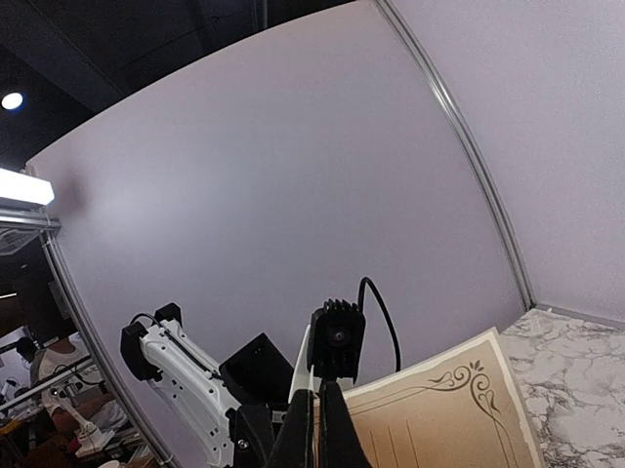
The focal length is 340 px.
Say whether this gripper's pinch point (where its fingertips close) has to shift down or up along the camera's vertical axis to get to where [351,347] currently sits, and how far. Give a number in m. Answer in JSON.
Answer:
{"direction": "down", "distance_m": 0.028}

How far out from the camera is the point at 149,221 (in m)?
0.69

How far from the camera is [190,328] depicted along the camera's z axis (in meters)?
0.69

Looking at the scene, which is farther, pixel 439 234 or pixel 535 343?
pixel 439 234

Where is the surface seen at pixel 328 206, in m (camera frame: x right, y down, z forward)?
(0.053, -0.056, 0.735)

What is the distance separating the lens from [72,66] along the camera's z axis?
2.05 m

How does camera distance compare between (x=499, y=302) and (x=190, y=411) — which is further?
(x=499, y=302)

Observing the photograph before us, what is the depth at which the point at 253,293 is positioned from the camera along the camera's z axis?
0.71 metres

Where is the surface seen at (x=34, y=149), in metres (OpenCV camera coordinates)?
(-2.722, -0.830, 2.572)

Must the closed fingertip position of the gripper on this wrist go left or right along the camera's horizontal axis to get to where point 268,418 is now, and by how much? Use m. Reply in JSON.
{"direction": "left", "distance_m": 0.024}

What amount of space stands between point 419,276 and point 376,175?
0.26 m

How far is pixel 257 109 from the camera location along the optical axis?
0.73 metres

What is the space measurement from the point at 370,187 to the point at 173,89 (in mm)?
520

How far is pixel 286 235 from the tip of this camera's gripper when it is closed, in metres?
0.63

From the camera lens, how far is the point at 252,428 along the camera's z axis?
177 millimetres

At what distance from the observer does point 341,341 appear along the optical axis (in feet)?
0.72

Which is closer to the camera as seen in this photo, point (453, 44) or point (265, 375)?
point (265, 375)

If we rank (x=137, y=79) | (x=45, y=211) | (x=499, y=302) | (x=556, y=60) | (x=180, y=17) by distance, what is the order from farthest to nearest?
(x=137, y=79) > (x=180, y=17) > (x=499, y=302) > (x=45, y=211) > (x=556, y=60)

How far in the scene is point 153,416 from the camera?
2.219ft

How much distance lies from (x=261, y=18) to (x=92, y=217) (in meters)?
2.67

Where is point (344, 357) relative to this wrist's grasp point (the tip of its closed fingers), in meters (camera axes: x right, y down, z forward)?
(0.027, 0.035, 0.127)

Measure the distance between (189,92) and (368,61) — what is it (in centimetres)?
44.4

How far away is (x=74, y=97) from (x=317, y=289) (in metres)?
2.98

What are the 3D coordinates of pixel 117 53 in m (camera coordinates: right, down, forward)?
(-1.698, -1.628, 2.442)

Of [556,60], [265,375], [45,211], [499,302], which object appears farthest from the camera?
[499,302]

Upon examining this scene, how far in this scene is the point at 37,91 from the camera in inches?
79.20

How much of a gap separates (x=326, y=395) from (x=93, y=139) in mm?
838
